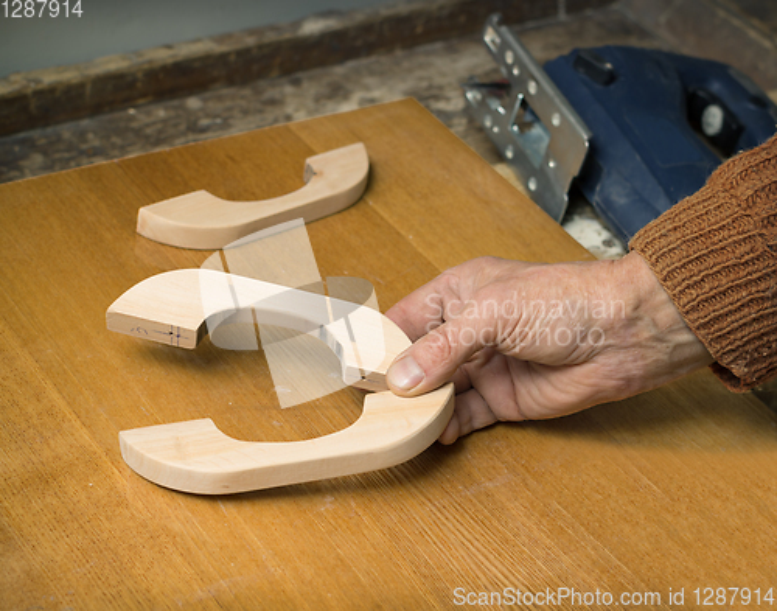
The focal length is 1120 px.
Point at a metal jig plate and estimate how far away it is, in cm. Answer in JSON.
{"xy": [529, 120], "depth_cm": 74.4}
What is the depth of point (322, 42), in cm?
90.9
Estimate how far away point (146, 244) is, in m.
0.607
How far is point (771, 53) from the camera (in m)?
0.943
